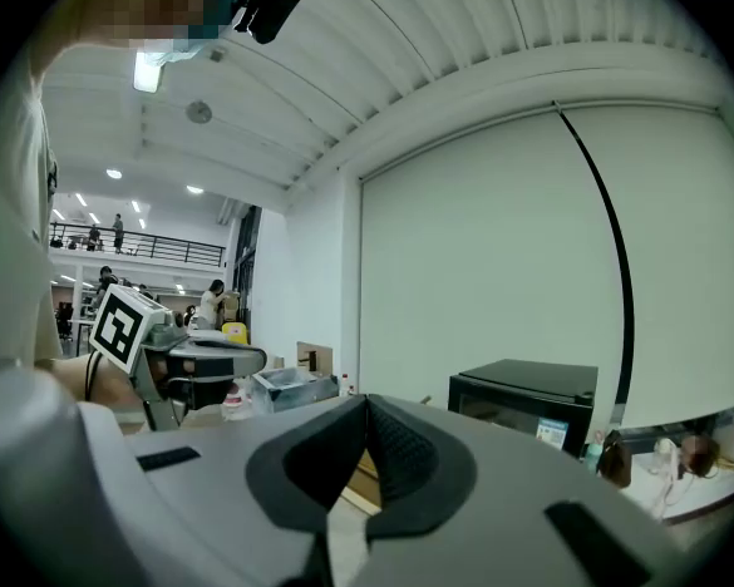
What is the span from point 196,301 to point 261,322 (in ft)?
17.898

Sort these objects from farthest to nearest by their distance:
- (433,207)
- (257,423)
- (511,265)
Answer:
(433,207) → (511,265) → (257,423)

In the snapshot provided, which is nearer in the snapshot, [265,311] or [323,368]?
[323,368]

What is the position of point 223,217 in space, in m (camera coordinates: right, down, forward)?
(-4.945, -2.677, 5.450)

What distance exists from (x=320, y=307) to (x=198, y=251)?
670.2cm

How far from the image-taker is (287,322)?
80.08 inches

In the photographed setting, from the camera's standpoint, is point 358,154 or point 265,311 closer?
point 358,154

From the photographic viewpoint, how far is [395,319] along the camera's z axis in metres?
1.357

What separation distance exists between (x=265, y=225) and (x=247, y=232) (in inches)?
100.00

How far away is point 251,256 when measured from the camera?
410.1 centimetres

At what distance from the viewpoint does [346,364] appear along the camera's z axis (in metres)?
1.442

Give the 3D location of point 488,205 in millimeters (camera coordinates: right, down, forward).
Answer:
(749, -554, 999)

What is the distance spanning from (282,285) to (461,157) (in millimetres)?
2205

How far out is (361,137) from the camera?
1.415m

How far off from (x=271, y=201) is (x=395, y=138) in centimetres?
178.6

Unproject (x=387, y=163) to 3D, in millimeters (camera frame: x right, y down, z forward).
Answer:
(180, -1182, 1536)

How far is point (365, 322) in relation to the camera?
1537 mm

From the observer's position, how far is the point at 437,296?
1.174 metres

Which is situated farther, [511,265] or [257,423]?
[511,265]

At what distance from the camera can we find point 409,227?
1.361 metres

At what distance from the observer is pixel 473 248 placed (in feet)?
3.448

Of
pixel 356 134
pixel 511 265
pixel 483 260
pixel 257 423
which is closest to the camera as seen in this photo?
pixel 257 423

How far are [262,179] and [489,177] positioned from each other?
246.6 cm
